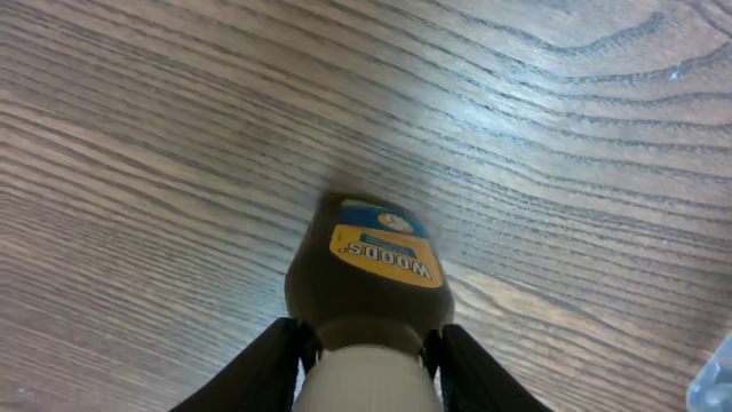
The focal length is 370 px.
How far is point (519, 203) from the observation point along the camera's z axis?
0.518 feet

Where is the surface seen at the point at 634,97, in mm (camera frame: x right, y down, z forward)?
(105, -43, 145)

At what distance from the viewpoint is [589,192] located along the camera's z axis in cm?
15.6

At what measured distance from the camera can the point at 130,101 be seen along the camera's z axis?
0.153 metres

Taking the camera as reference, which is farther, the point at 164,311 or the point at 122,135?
the point at 164,311

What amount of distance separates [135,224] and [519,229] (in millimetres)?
172

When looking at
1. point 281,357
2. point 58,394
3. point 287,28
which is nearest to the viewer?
point 281,357

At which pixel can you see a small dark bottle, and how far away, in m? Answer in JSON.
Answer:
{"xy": [383, 255], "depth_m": 0.109}

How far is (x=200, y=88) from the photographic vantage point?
0.150 meters

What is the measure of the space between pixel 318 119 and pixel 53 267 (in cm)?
14.7

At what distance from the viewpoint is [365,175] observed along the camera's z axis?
0.158 m

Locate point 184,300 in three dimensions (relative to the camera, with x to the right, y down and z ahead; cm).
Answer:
(-8.8, 4.5, 17.8)

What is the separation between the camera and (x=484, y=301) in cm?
17.1

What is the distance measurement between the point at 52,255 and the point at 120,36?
108 millimetres

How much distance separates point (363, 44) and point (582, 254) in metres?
0.130

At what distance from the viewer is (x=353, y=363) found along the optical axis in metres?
0.070

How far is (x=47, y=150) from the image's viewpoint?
0.160 m

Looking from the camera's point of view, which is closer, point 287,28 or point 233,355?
point 287,28
